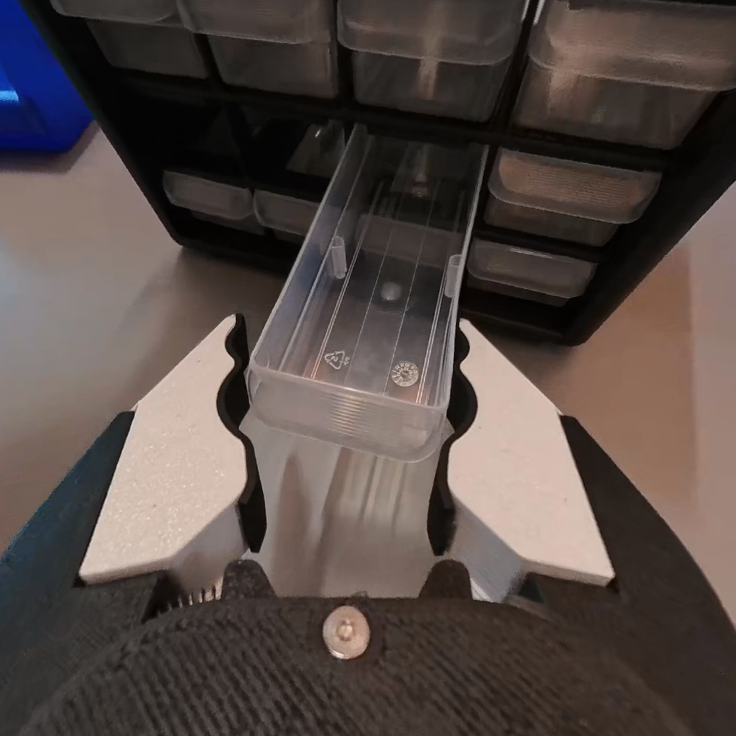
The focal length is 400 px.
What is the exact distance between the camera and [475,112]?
0.142 metres

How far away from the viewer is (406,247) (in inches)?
6.70

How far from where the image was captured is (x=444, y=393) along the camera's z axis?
0.353 feet

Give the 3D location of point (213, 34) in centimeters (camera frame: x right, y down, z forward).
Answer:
(-5.4, -11.7, 13.2)

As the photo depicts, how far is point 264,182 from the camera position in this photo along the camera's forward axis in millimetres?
206

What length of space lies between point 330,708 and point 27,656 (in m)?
0.039

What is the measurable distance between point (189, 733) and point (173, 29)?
209 mm

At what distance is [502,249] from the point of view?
0.187 meters

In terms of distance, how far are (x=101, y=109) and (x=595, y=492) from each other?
244 mm

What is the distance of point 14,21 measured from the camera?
25.4cm

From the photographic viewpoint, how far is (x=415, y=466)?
207mm

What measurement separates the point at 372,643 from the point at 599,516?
0.146 ft

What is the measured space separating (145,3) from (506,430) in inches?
7.30

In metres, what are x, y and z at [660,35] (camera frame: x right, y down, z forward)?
(0.076, -0.087, 0.105)

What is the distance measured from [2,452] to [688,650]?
0.960 feet

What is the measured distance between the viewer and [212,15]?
0.424 ft

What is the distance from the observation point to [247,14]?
0.415ft

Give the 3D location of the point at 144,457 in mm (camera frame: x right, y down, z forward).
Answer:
(-43, 17, 76)
